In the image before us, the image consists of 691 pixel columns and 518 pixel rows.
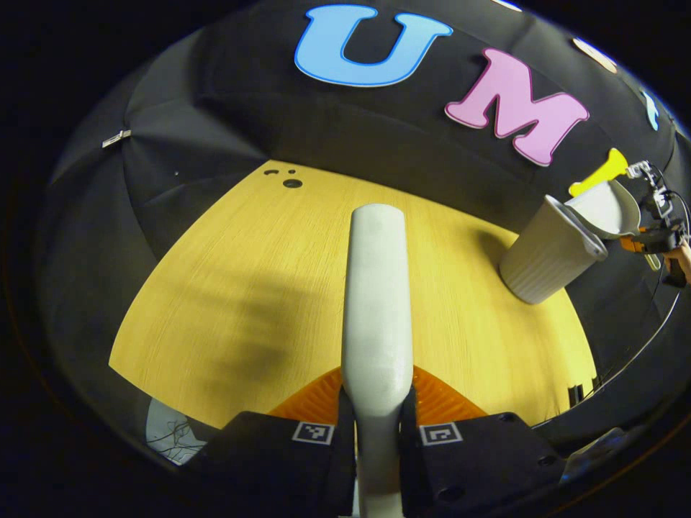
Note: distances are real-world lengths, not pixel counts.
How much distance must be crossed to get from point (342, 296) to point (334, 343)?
0.293ft

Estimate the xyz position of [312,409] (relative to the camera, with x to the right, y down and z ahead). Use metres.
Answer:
(-0.018, 0.081, 0.087)

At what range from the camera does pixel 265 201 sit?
0.505 m

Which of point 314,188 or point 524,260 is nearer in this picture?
point 524,260

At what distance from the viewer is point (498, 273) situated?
480 millimetres

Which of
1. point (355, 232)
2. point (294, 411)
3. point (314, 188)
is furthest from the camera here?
point (314, 188)

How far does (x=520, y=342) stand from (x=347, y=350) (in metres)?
0.442

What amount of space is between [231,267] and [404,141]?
521mm

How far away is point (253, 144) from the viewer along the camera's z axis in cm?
61.3

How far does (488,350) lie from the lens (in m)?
0.321

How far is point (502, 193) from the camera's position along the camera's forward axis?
547 mm

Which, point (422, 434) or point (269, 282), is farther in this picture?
point (269, 282)

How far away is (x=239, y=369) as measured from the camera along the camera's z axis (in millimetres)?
242

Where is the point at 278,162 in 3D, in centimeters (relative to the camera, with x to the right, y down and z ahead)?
(-22.5, -35.4, 66.9)

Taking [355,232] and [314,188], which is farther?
[314,188]

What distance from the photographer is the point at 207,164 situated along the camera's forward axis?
57.9 cm

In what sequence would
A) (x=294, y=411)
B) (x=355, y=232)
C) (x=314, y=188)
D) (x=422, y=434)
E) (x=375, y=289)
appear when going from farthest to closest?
1. (x=314, y=188)
2. (x=355, y=232)
3. (x=375, y=289)
4. (x=294, y=411)
5. (x=422, y=434)

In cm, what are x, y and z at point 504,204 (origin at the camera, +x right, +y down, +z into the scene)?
(48.7, -19.8, 57.1)

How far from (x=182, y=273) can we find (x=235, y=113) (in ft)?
1.855

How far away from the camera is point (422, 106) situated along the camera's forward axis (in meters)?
0.416

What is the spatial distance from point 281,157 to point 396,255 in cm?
67.1

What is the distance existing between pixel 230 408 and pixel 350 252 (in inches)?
10.41

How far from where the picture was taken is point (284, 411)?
0.084 meters
